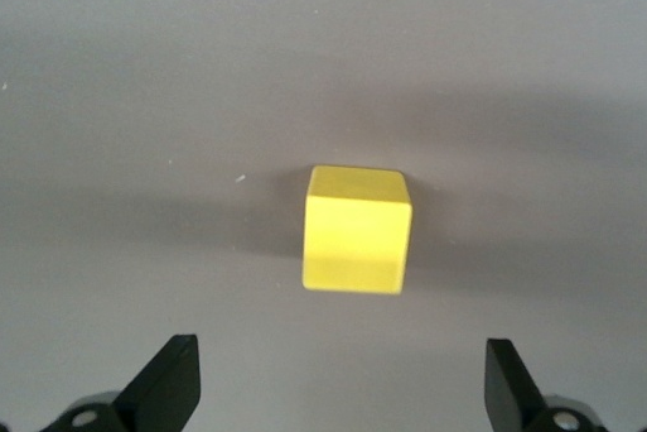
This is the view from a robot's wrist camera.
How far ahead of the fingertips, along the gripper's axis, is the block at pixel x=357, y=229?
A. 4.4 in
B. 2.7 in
B
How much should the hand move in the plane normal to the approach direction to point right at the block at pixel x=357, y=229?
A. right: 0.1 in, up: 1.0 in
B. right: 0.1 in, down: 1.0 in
A
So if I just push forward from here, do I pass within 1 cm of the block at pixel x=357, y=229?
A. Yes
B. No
B
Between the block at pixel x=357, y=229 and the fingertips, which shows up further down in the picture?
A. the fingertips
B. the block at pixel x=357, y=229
A
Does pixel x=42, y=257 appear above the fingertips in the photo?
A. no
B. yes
B
